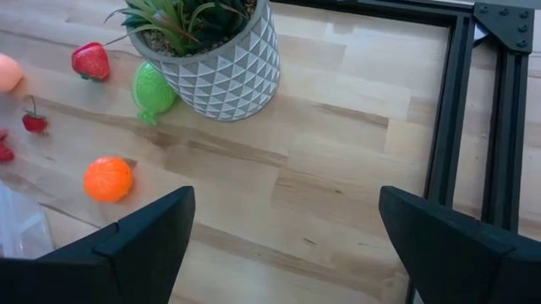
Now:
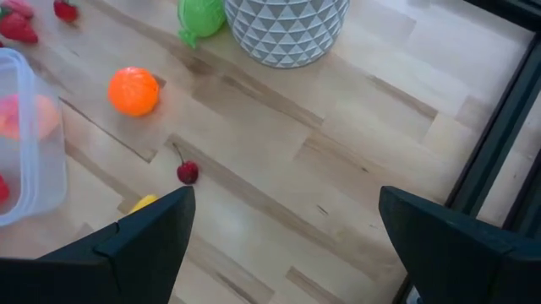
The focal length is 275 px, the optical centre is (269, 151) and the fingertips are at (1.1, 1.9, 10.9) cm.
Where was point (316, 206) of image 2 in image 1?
[303, 239]
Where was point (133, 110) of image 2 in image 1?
[111, 196]
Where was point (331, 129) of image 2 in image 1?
[297, 162]
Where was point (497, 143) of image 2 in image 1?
[448, 132]
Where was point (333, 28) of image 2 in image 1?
[269, 75]
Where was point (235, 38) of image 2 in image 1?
[189, 106]
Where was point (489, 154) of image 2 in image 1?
[444, 145]
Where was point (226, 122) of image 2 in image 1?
[199, 183]
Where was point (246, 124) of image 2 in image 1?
[218, 180]
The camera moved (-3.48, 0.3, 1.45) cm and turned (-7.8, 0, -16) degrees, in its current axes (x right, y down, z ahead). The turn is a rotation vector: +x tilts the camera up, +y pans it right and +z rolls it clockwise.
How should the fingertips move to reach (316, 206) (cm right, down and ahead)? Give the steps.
Match in image 1: (303, 239)
Lens distortion: small
With the camera's turn undone = (303, 239) rotated by (7.8, 0, 16) degrees = (282, 205)
Parallax in x = 282 - 316 = -34 px
Pixels from centre = 282 - 269 = 13 px
Depth = (focal length × move right - pixels from centre × move ahead) / parallax = (275 × (-3.48) - 13 × 1.45) / (-34) = (-957 - 18.85) / (-34) = -975.85 / (-34) = 28.7 cm
Right of the camera = (x - centre x) × depth / focal length = (316 - 269) × 28.7 / 275 = 4.9 cm
Down from the camera = (y - centre y) × depth / focal length = (206 - 151) × 28.7 / 275 = 5.7 cm
Offset = (right, down, depth) - fingertips = (4.9, 5.7, 28.7) - (1.1, 1.9, 10.9) = (3.8, 3.8, 17.8) cm
If I closed now, would that point be between the fingertips? no
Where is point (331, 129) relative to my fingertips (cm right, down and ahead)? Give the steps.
Match in image 1: (297, 162)
Lens distortion: small
With the camera's turn undone = (297, 162) rotated by (7.8, 0, 16) degrees = (298, 132)
Parallax in x = 298 - 331 = -33 px
Pixels from centre = 298 - 269 = 29 px
Depth = (focal length × move right - pixels from centre × move ahead) / parallax = (275 × (-3.48) - 29 × 1.45) / (-33) = (-957 - 42.05) / (-33) = -999.05 / (-33) = 30.3 cm
Right of the camera = (x - centre x) × depth / focal length = (331 - 269) × 30.3 / 275 = 6.8 cm
Down from the camera = (y - centre y) × depth / focal length = (129 - 151) × 30.3 / 275 = -2.4 cm
Offset = (right, down, depth) - fingertips = (6.8, -2.4, 30.3) - (1.1, 1.9, 10.9) = (5.7, -4.3, 19.4) cm
If I closed now, would that point be between the fingertips? no
